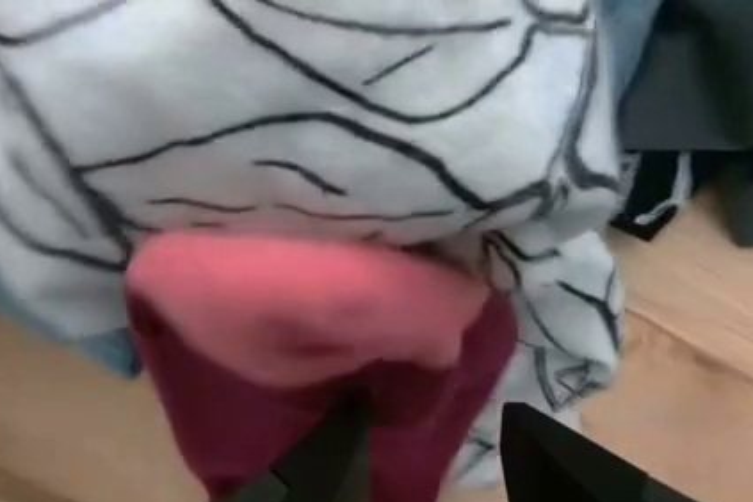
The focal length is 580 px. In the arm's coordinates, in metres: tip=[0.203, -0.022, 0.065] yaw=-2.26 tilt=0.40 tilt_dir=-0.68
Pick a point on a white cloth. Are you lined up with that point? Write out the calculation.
White cloth: at (45, 130)
Where the gripper would land: (434, 415)
Error right in the picture ≈ -0.057 m
Error up in the picture ≈ 0.044 m
Picture right, in the arm's axes = (cos(yaw), sin(yaw)) = (cos(-2.26), sin(-2.26)) = (-0.636, -0.772)
Picture up, in the arm's axes = (-sin(yaw), cos(yaw)) = (0.772, -0.636)
Move = error right · picture right + error up · picture up = -0.057 · (-0.636, -0.772) + 0.044 · (0.772, -0.636) = (0.070, 0.016) m
New position = tip + move = (0.203, -0.022) + (0.070, 0.016) = (0.273, -0.006) m
Length of the move = √(0.070² + 0.016²) = 0.072 m
Lined up (within 0.02 m)? 0.072 ≥ 0.02, so no
